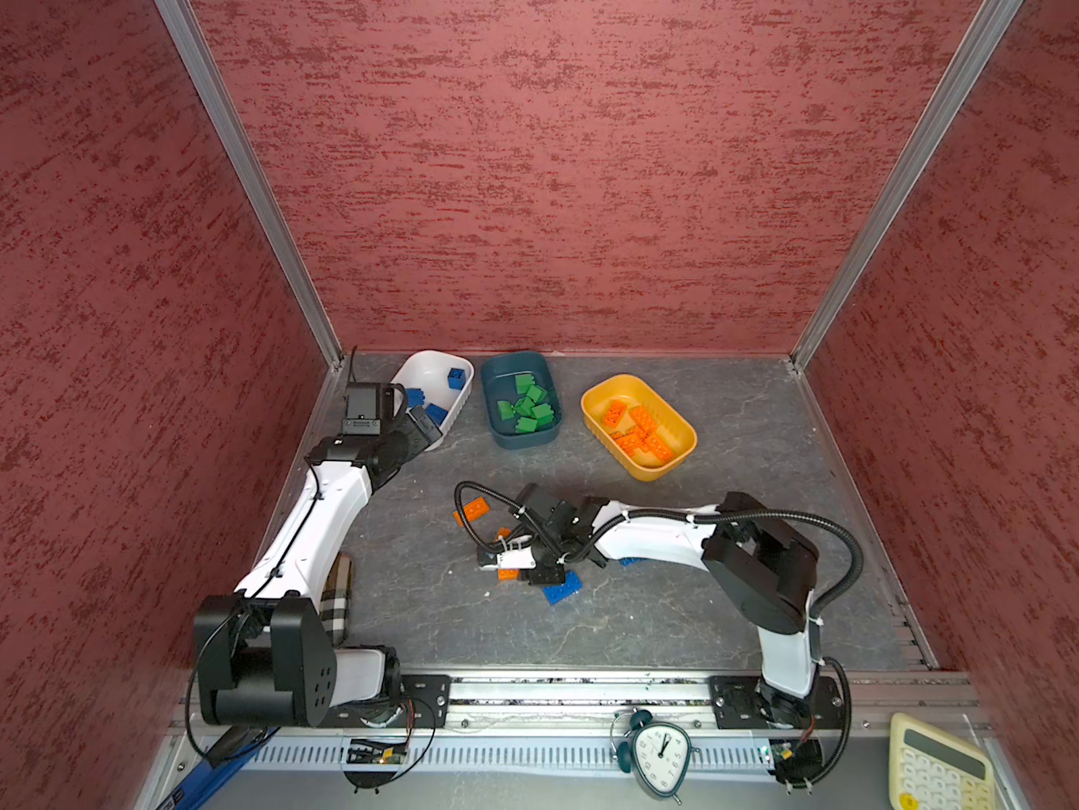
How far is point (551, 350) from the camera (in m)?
1.266
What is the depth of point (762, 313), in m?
1.167
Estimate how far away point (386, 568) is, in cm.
89.8
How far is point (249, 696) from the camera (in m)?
0.421
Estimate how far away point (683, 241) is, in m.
1.011
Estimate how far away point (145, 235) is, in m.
0.684
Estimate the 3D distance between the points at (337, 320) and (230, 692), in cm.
92.9
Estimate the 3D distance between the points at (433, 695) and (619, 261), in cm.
87.8
